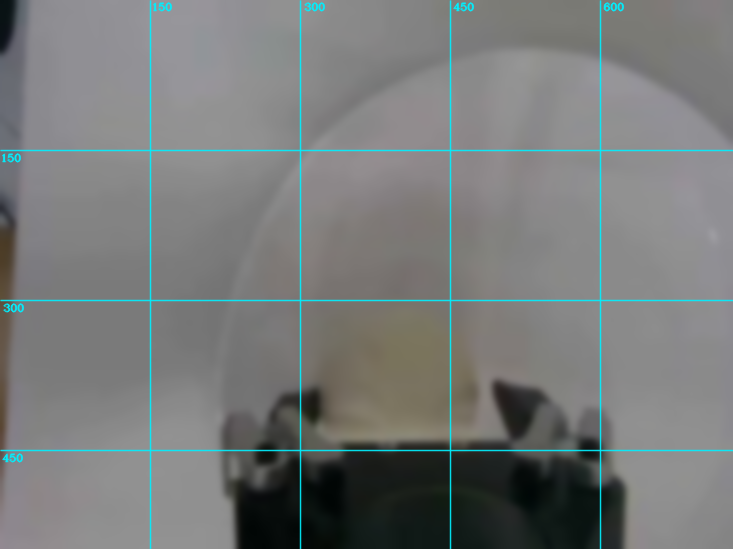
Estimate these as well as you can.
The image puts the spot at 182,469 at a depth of twenty-three centimetres.
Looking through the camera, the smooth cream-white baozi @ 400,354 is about twenty-four centimetres away.
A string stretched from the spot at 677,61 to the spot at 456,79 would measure fifteen centimetres.
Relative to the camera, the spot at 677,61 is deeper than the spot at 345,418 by four centimetres.
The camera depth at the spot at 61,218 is twenty-two centimetres.
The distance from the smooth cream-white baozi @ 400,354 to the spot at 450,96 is twelve centimetres.
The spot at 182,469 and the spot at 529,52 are twenty-five centimetres apart.
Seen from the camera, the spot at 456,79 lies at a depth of twenty-two centimetres.
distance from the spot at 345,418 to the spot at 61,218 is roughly sixteen centimetres
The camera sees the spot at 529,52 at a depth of twenty-three centimetres.
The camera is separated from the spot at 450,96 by twenty-two centimetres.
